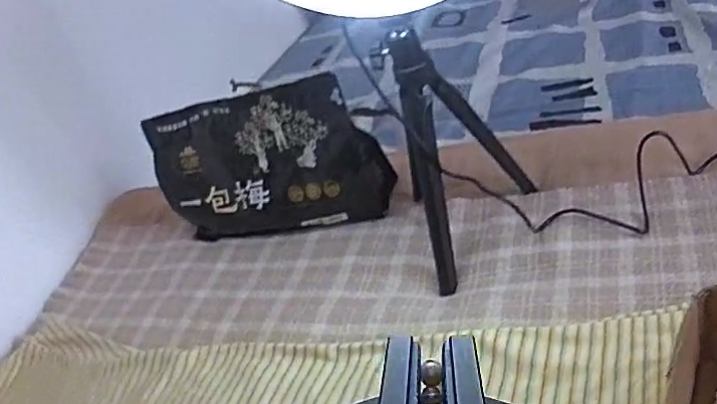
Planning a pinch grasp: is the black snack bag narrower than the 300 millimeters finger gap? -> yes
